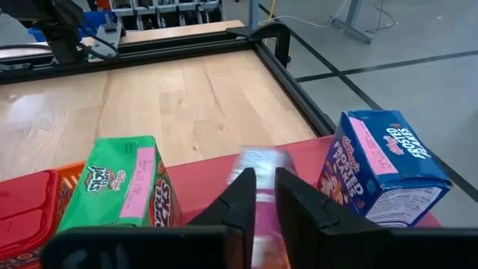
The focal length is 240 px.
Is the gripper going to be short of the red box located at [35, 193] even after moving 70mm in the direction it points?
no
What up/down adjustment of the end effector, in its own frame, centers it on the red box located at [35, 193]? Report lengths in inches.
Move 1.8in down.
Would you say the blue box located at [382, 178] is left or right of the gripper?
Should be right.
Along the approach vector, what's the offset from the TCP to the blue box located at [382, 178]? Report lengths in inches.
Something like 1.0in.
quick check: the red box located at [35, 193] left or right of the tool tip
Pretty sure it's left.
